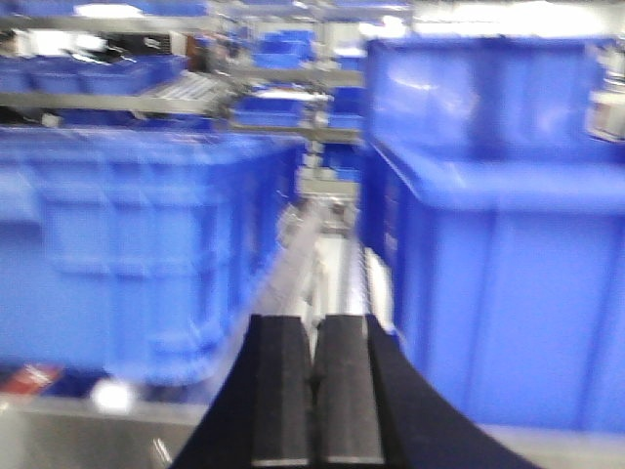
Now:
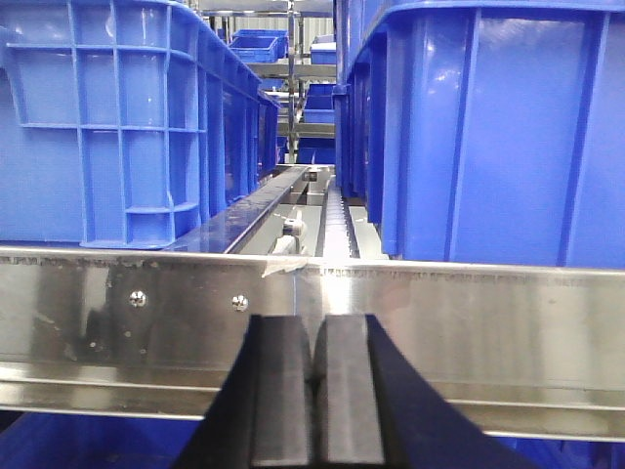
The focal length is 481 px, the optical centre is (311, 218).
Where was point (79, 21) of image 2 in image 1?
[113, 177]
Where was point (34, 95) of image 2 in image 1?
[68, 240]
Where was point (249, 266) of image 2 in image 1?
hidden
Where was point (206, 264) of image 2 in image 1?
hidden
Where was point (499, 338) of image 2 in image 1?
out of view
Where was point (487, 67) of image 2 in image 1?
[514, 256]
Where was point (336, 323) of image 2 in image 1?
on the gripper
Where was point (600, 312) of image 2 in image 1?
out of view
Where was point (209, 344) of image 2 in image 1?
out of view
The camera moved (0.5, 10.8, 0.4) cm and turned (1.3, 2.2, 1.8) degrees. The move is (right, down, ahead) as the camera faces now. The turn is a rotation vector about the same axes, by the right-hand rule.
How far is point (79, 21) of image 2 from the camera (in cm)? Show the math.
Match in image 1: (113, 177)
Lens distortion: small
With the camera's turn undone = (113, 177) rotated by (-1.3, -2.2, -1.8) degrees = (90, 194)
Shift in y = 194 - 21 = 173 px
Pixels from centre = 194 - 218 = -24 px
Depth = (focal length × move down - pixels from centre × move ahead) / shift = (481 × 10.8 - (-24) × 0.4) / 173 = (5194.8 - (-9.6)) / 173 = 5204.4 / 173 = 30.1 cm
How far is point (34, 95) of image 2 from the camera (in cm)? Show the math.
Match in image 1: (68, 240)
Lens distortion: small
With the camera's turn undone = (68, 240) rotated by (-1.3, -2.2, -1.8) degrees = (45, 260)
Shift in y = 260 - 95 = 165 px
Pixels from centre = 260 - 218 = 42 px
Depth = (focal length × move down - pixels from centre × move ahead) / shift = (481 × 10.8 - 42 × 0.4) / 165 = (5194.8 - 16.8) / 165 = 5178 / 165 = 31.4 cm
